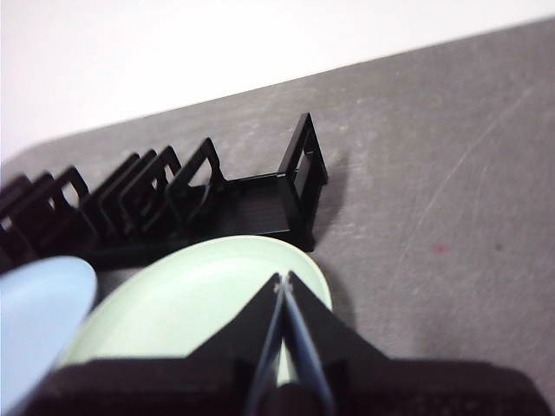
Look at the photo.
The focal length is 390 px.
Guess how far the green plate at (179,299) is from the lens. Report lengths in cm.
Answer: Around 33.8 centimeters.
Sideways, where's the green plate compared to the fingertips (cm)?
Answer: Probably 9.0 centimeters to the left.
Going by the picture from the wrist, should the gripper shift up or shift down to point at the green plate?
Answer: Direction: down.
